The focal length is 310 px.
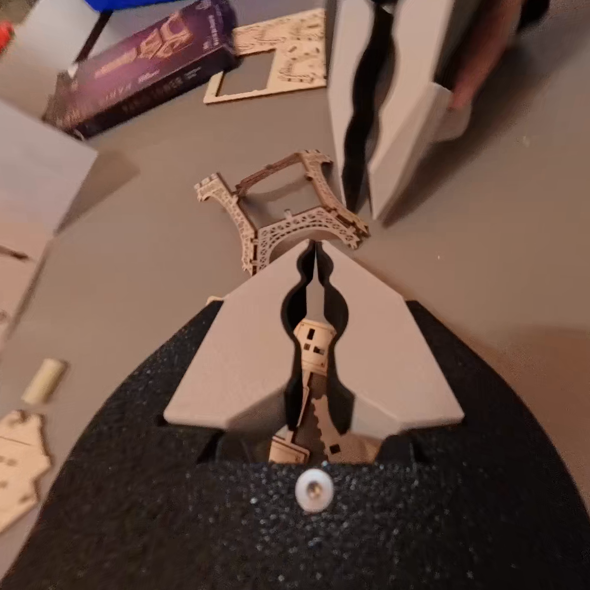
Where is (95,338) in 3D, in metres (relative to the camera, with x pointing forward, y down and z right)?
(0.214, 0.027, -0.127)

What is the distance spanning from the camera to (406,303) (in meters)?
0.094

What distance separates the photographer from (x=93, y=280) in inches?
9.16

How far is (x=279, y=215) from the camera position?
0.652ft

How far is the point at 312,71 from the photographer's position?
227 mm

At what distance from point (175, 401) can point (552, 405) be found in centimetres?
14.4

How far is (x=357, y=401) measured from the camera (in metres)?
0.069

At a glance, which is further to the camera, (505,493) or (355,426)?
(355,426)

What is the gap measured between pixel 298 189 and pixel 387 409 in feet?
0.539

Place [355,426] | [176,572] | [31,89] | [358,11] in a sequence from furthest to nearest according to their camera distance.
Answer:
[31,89] → [358,11] → [355,426] → [176,572]

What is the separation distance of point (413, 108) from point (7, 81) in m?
0.513

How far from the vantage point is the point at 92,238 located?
0.811ft

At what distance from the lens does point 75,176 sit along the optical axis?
0.776ft

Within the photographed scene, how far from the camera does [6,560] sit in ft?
0.600

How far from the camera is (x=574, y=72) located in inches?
6.34

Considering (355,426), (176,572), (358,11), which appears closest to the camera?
(176,572)

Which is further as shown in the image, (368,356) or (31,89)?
(31,89)

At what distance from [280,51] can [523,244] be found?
0.238 m

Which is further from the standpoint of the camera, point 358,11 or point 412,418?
point 358,11

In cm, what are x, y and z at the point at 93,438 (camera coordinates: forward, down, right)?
(6.5, 2.7, -3.8)

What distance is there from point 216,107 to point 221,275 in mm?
153

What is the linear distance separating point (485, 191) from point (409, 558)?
172 millimetres

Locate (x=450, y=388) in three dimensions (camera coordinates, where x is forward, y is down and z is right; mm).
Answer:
(70, 21, 36)
